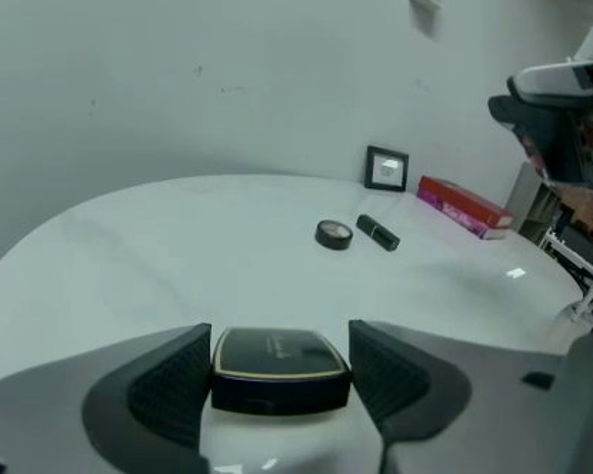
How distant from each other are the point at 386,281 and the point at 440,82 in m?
0.663

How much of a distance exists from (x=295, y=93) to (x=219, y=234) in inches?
14.94

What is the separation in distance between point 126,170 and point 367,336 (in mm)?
558

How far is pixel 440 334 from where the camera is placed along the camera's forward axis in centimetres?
18.7

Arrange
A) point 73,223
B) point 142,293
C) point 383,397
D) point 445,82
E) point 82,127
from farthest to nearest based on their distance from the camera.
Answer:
point 445,82 > point 82,127 > point 73,223 > point 142,293 > point 383,397

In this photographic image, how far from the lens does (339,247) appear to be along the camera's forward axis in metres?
0.273

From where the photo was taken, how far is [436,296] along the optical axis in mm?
237

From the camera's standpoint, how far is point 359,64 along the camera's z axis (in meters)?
0.426

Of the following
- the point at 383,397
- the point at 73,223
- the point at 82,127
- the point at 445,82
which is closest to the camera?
the point at 383,397

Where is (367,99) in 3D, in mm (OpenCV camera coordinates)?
(189, -347, 479)

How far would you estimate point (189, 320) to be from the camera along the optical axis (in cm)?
14.8

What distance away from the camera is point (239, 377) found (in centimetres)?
7.9

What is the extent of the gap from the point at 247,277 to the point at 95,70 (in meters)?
0.536

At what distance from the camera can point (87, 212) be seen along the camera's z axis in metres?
0.219

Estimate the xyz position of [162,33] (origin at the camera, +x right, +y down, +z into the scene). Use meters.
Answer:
(-0.261, -0.409, 0.275)

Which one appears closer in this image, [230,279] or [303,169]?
[230,279]

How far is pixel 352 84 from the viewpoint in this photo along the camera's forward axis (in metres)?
0.449

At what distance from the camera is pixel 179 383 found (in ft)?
0.211

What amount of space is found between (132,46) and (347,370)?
59.5 centimetres

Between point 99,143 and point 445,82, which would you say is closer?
point 99,143

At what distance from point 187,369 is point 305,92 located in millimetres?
529

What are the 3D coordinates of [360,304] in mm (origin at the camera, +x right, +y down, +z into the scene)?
(63, 66, 204)

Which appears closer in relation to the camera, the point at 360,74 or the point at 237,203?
the point at 237,203
